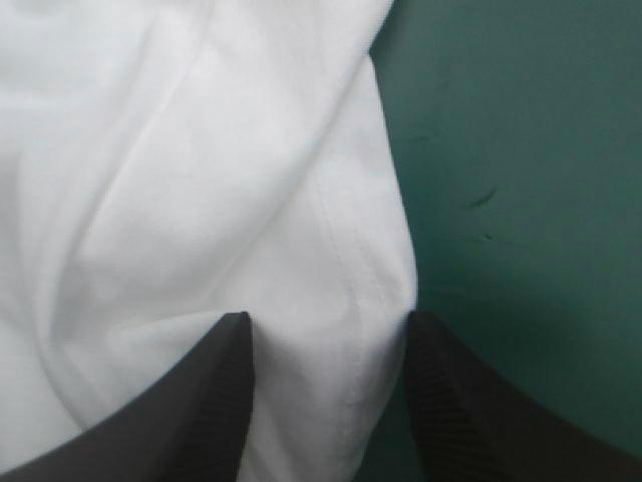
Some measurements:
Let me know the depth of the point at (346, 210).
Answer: around 13.8 cm
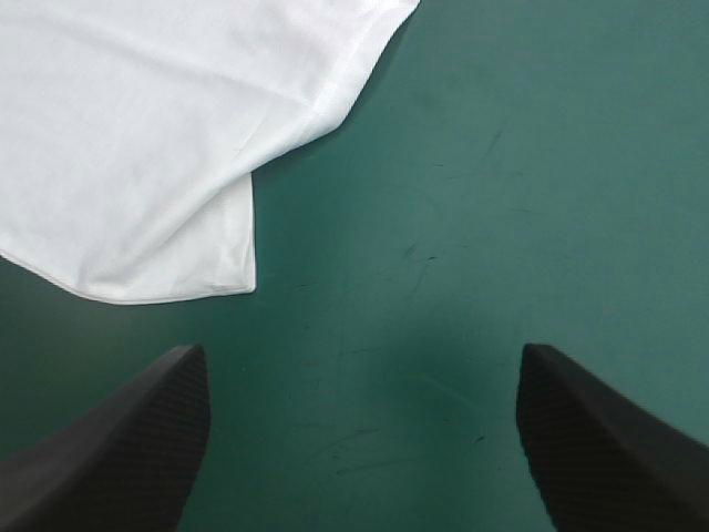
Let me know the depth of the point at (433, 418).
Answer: around 30.0 cm
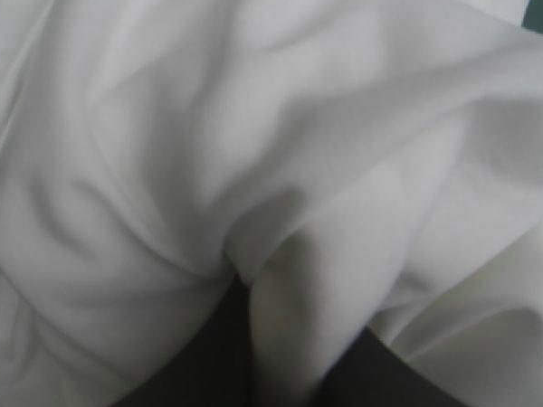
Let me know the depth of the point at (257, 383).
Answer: around 9.3 cm
